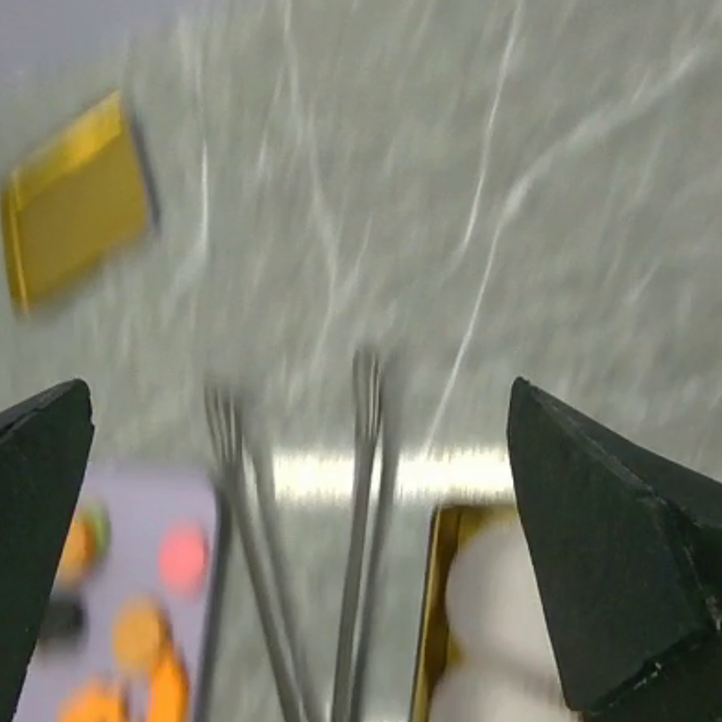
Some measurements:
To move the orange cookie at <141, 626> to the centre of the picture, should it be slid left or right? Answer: Right
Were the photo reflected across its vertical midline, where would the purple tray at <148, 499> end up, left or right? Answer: Right
